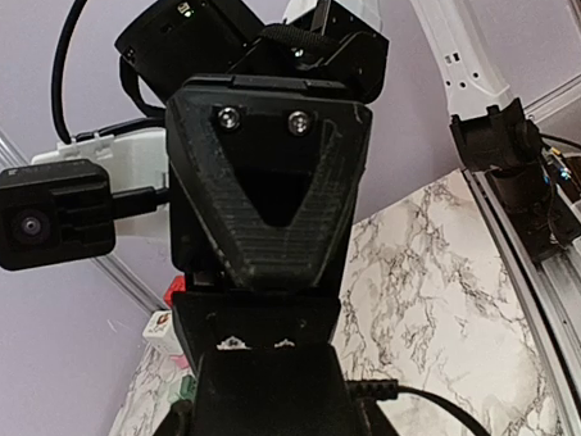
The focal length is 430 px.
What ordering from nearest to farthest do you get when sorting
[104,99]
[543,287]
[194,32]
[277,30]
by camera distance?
[194,32] < [277,30] < [543,287] < [104,99]

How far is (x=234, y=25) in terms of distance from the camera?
21.3 cm

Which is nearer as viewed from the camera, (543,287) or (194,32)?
(194,32)

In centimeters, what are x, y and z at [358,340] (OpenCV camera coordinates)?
(8.4, 15.1, 51.8)

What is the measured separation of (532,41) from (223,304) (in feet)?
2.139

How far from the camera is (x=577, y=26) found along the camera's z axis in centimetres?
54.0

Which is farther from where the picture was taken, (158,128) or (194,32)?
(194,32)

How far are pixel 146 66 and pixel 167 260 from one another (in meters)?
0.731

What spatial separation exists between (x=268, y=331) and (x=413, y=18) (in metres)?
0.568

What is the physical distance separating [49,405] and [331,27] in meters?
0.739

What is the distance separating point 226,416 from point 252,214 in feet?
0.151

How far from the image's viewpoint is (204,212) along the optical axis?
10.4 centimetres

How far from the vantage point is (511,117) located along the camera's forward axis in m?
0.396

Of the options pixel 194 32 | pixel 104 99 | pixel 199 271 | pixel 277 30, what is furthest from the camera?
pixel 104 99

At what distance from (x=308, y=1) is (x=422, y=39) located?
38.3 cm

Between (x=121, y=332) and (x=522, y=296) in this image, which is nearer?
(x=522, y=296)

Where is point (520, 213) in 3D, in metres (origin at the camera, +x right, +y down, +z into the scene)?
(0.278, -0.003, 0.476)

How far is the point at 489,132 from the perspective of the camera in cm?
40.8

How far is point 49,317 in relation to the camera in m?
0.720

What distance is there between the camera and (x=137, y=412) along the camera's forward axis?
0.688m

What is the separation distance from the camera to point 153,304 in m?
0.944

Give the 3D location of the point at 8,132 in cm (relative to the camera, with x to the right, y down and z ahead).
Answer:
(-59.0, -17.3, 76.3)

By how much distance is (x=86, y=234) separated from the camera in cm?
15.0
